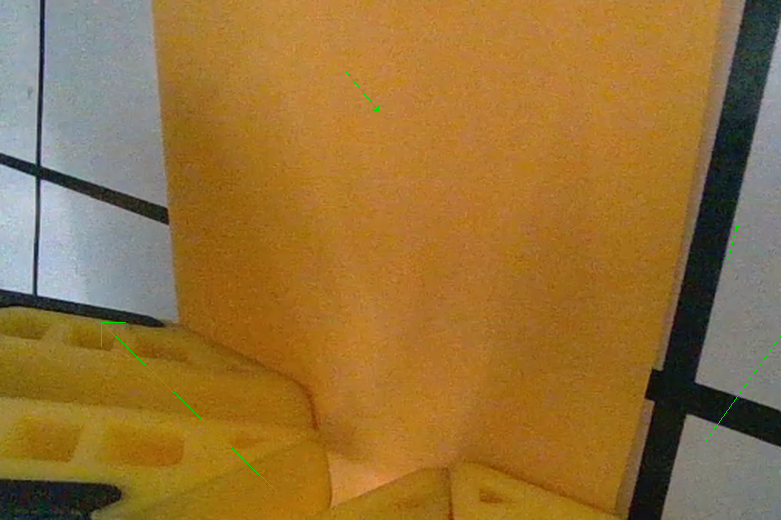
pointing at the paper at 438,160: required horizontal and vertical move Left by 0.1 in / up by 1.8 in
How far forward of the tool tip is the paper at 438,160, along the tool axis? 0.9 in
